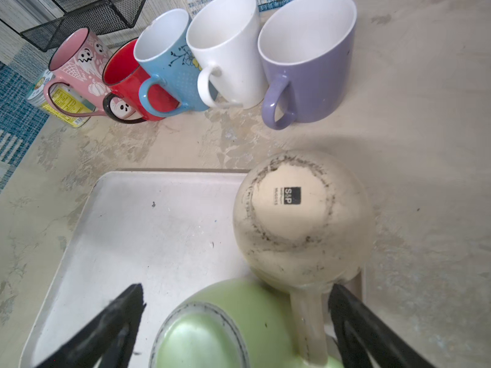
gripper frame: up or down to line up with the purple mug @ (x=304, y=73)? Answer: up
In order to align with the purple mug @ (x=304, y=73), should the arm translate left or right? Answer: right
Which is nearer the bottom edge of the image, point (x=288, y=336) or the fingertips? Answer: point (x=288, y=336)
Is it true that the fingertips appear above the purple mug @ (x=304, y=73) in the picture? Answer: no
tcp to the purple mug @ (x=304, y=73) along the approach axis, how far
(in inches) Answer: about 5.6 inches
